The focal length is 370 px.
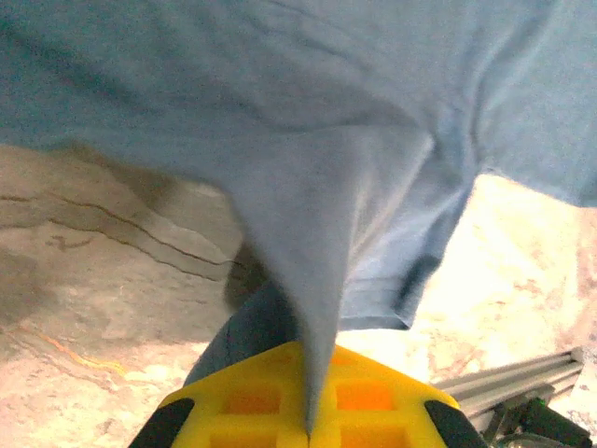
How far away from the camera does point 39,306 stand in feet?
0.300

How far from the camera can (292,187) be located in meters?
0.110

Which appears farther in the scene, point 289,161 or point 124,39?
point 289,161

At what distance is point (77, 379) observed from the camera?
0.103 metres

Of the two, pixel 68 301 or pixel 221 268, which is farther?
pixel 221 268

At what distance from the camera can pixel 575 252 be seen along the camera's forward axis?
1.264ft

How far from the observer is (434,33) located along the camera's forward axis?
148mm

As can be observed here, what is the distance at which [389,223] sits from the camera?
0.496ft

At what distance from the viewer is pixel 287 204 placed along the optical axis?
106 millimetres

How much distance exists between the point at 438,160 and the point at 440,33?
0.053 meters

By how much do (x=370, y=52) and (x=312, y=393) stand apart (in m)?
0.116

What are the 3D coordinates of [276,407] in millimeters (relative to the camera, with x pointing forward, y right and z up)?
(67, -5, -34)

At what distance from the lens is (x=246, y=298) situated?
13.2cm

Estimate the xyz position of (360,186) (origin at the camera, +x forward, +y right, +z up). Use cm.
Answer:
(12.1, 1.9, 1.3)

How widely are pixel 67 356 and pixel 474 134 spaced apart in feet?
0.635

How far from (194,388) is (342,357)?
31mm

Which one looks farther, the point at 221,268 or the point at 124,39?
the point at 221,268

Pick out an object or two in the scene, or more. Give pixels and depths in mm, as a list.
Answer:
- cloth (322, 271): 97 mm
